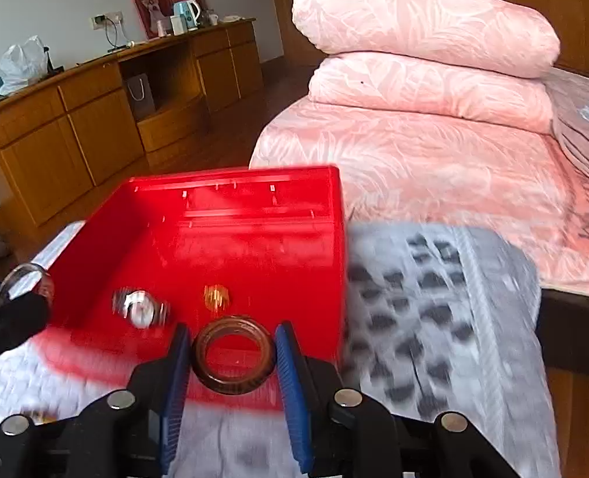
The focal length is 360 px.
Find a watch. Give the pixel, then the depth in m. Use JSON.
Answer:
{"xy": [140, 308], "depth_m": 0.283}

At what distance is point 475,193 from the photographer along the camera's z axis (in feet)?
1.977

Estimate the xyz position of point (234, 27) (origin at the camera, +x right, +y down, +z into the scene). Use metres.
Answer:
(-0.385, -1.588, 2.313)

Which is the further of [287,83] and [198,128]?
[287,83]

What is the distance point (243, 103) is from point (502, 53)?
7.291 ft

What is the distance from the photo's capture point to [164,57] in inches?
79.10

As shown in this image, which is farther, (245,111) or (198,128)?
(245,111)

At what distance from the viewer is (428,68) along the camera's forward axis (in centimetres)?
71.7

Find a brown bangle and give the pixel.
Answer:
[233,356]

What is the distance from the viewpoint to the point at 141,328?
0.932 feet

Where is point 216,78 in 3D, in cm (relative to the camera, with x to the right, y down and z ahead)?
(-50.4, -112.1, 225.6)

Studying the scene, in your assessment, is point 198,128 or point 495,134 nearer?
point 495,134

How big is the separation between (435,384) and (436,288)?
0.316 feet

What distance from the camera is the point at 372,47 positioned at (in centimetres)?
74.6

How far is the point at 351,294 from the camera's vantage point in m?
0.303

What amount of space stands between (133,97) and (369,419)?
2033mm

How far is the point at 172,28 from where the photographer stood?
6.405 feet

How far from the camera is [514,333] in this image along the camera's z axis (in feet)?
0.808

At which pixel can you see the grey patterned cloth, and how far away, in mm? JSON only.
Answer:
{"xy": [437, 310], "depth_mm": 279}

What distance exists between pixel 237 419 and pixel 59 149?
1611 millimetres
